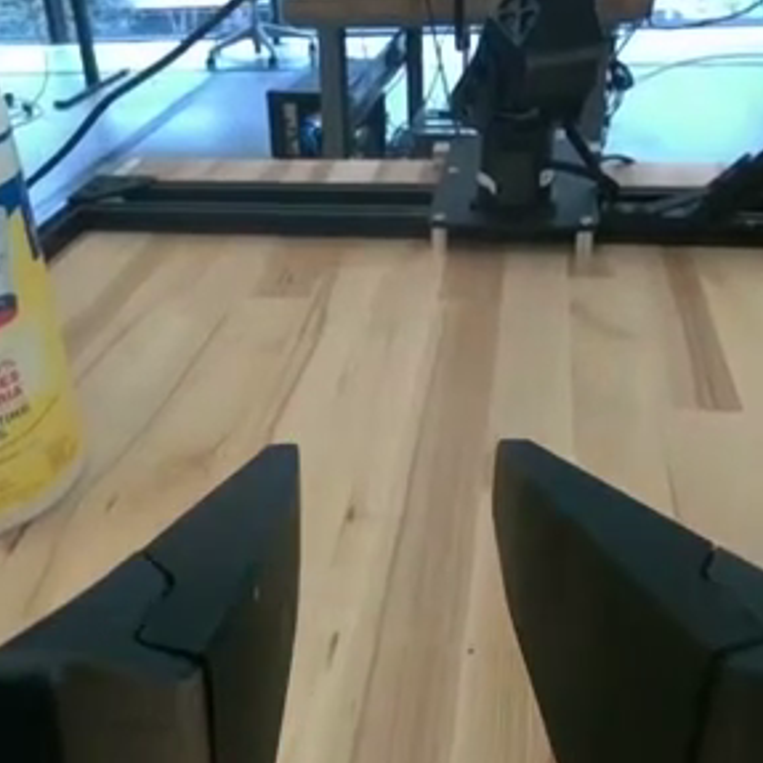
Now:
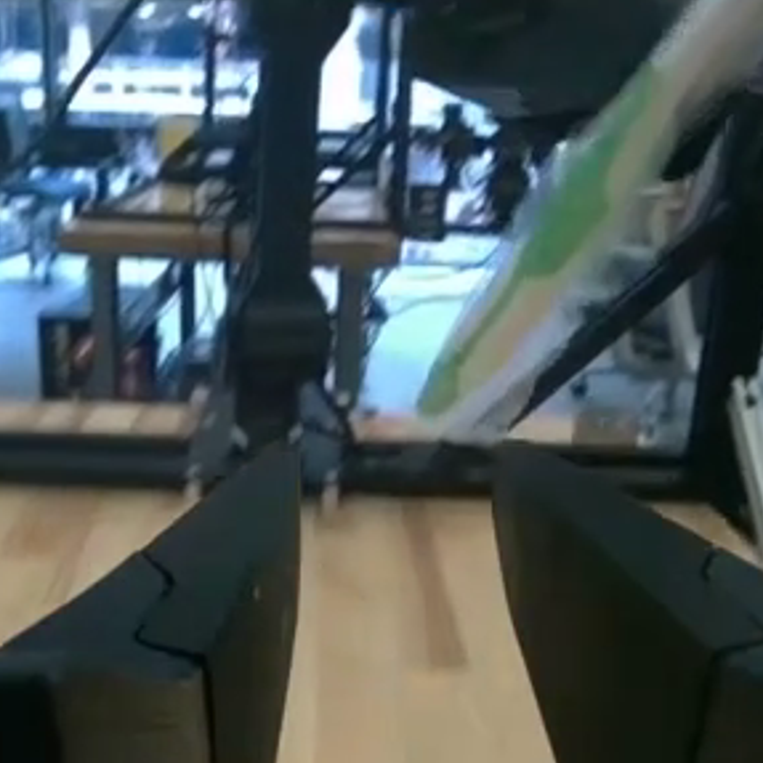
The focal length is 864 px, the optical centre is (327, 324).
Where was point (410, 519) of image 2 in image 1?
[673, 265]
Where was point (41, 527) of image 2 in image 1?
[290, 272]
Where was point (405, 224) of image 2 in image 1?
out of view
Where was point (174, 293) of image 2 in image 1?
[399, 68]
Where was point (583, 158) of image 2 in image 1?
moved
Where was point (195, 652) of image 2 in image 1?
on the gripper
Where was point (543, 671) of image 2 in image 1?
on the gripper
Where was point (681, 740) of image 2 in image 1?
on the gripper
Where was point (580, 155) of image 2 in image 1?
moved
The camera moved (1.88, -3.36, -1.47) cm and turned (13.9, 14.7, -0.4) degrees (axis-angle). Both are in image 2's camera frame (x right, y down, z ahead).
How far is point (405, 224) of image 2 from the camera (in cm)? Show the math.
Same point in image 1: out of view, so can't triangulate
Depth ≈ 223.7 cm
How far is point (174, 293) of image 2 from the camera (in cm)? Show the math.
Same point in image 1: (399, 68)
Lens distortion: small
Corrected for the turn = (399, 68) rotated by (-13.9, -14.7, 0.4) degrees = (177, 284)
Parallax in y = 284 - 293 = -9 px, too small to triangulate
Depth ≈ 294.0 cm
